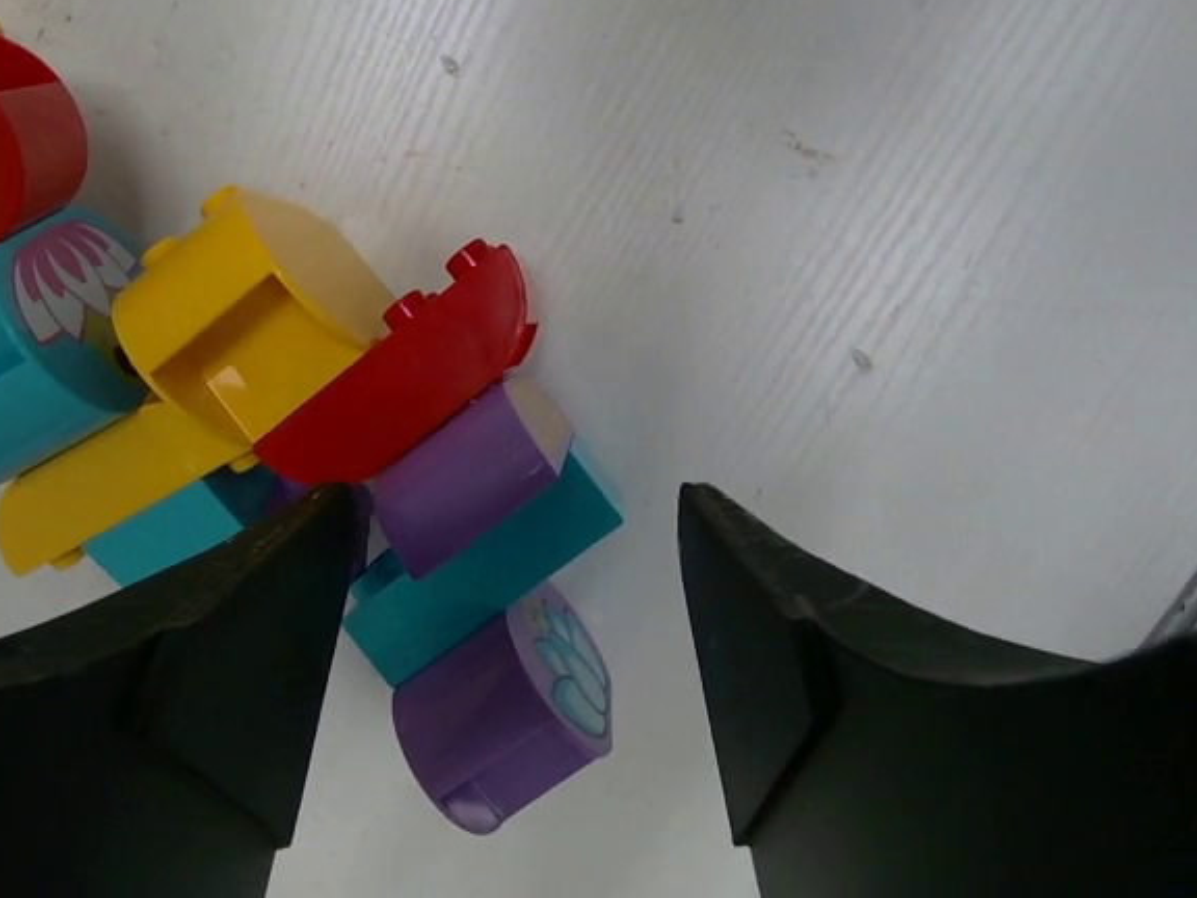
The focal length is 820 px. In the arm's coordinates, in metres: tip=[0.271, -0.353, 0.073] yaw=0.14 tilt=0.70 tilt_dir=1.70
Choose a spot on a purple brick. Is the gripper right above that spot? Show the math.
Purple brick: at (464, 472)
Going straight down, the gripper lands at: (510, 499)
Gap right in the image: about -0.008 m
Gap up in the image: about 0.006 m
Image right, in the arm's axes = (cos(yaw), sin(yaw)) = (cos(0.14), sin(0.14)) = (0.990, 0.140)
Image up, in the arm's axes = (-sin(yaw), cos(yaw)) = (-0.140, 0.990)
Move = gap right * image right + gap up * image up = -0.008 * (0.990, 0.140) + 0.006 * (-0.140, 0.990) = (-0.009, 0.005) m
New position = tip + move = (0.271, -0.353) + (-0.009, 0.005) = (0.262, -0.348) m
Distance to move = sqrt((-0.009)^2 + 0.005^2) = 0.010 m
Lined up (within 0.02 m)? 0.010 < 0.02, so yes
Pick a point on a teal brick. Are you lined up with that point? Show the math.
Teal brick: at (495, 576)
Going straight down, the gripper lands at: (510, 499)
Gap right in the image: about -0.004 m
Gap up in the image: about -0.022 m
Image right, in the arm's axes = (cos(yaw), sin(yaw)) = (cos(0.14), sin(0.14)) = (0.990, 0.140)
Image up, in the arm's axes = (-sin(yaw), cos(yaw)) = (-0.140, 0.990)
Move = gap right * image right + gap up * image up = -0.004 * (0.990, 0.140) + (-0.022) * (-0.140, 0.990) = (-0.001, -0.022) m
New position = tip + move = (0.271, -0.353) + (-0.001, -0.022) = (0.270, -0.375) m
Distance to move = sqrt((-0.001)^2 + (-0.022)^2) = 0.022 m
Lined up (within 0.02 m)? 0.022 >= 0.02, so no
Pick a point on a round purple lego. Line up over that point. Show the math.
Round purple lego: at (508, 701)
Going straight down, the gripper lands at: (510, 499)
Gap right in the image: about -0.002 m
Gap up in the image: about -0.042 m
Image right, in the arm's axes = (cos(yaw), sin(yaw)) = (cos(0.14), sin(0.14)) = (0.990, 0.140)
Image up, in the arm's axes = (-sin(yaw), cos(yaw)) = (-0.140, 0.990)
Move = gap right * image right + gap up * image up = -0.002 * (0.990, 0.140) + (-0.042) * (-0.140, 0.990) = (0.004, -0.042) m
New position = tip + move = (0.271, -0.353) + (0.004, -0.042) = (0.275, -0.395) m
Distance to move = sqrt(0.004^2 + (-0.042)^2) = 0.042 m
Lined up to begin with (within 0.02 m)? 0.042 >= 0.02, so no
